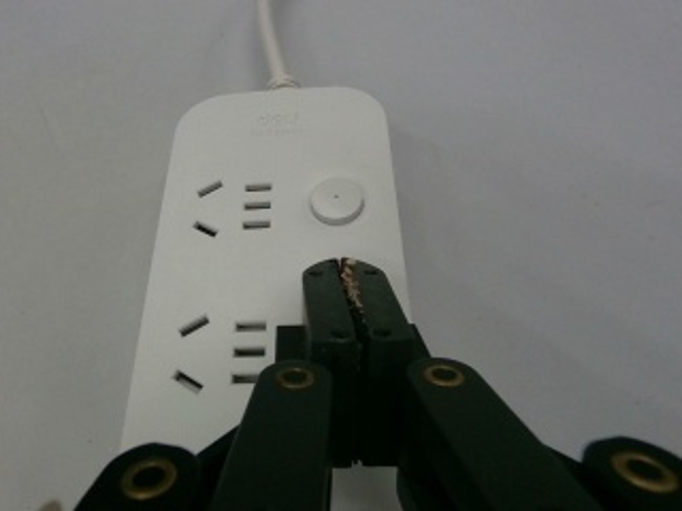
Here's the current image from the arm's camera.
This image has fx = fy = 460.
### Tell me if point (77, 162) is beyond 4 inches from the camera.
yes

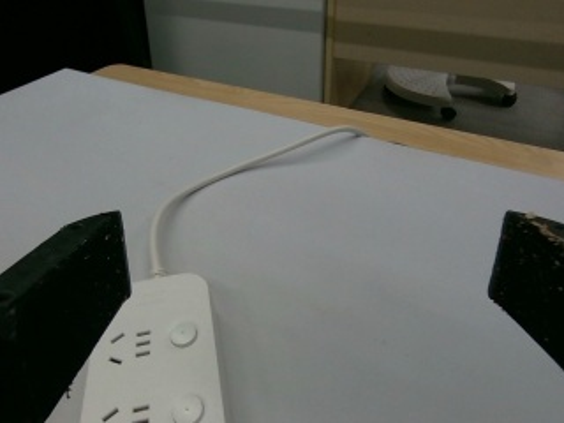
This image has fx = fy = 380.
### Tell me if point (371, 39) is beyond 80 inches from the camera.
no

